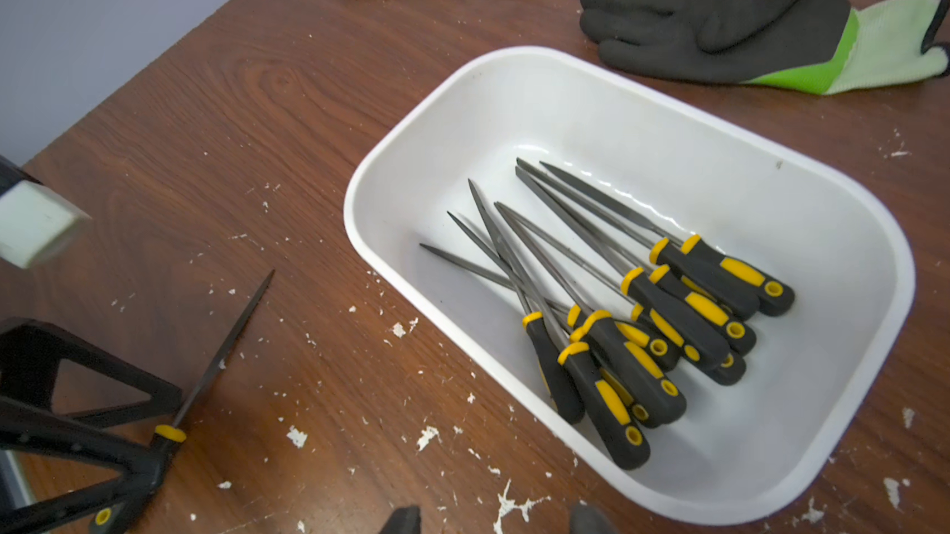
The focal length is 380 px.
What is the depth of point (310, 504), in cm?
22.1
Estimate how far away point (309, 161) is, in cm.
34.5
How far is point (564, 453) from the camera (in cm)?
20.6
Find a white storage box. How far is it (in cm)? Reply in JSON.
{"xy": [530, 102], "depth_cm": 25.1}
